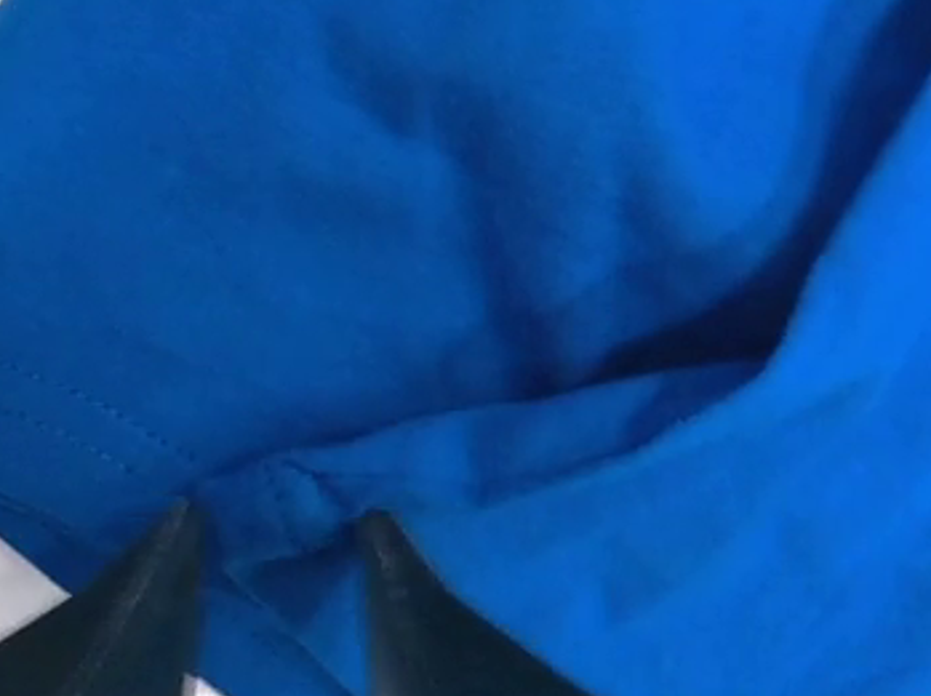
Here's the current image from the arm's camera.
tcp to the blue cloth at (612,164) along the approach axis, how far
In cm, please. A rough figure will do.
The blue cloth is 4 cm ahead.
Which direction and how far sideways to align the fingertips with the blue cloth? In cm, please. A rough figure will do.
5 cm to the right, roughly.
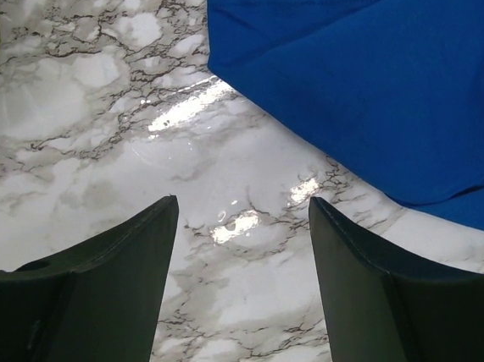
tcp to the blue cloth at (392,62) along the approach axis, how far
In cm, please. A rough figure will do.
The blue cloth is 11 cm ahead.
Which direction and how far sideways to align the fingertips with the blue cloth? In cm, please. A rough figure will do.
9 cm to the right, roughly.
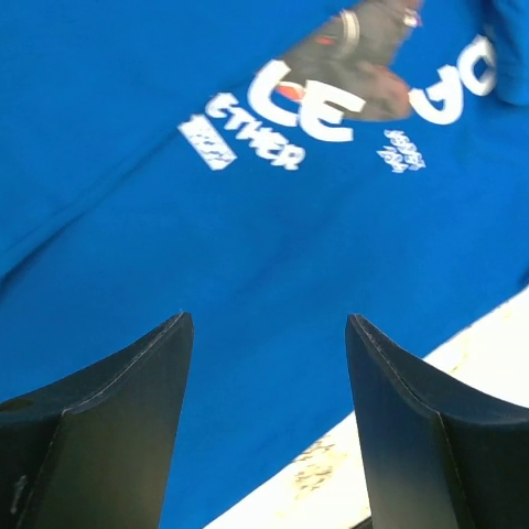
tcp to the t-shirt at (400,165) along the approach axis, how far
In cm, please. A rough figure will do.
The t-shirt at (400,165) is 13 cm ahead.
Which direction and how far sideways to align the fingertips with the t-shirt at (400,165)? In cm, please. A rough figure will do.
8 cm to the right, roughly.
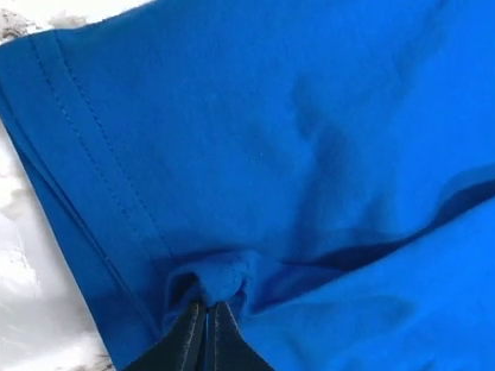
tcp to the blue cloth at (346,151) along the approach axis, how far
In cm, please. A rough figure will do.
The blue cloth is 5 cm ahead.
Which direction and how far sideways to align the fingertips with the blue cloth? In cm, please. A rough figure will do.
5 cm to the right, roughly.
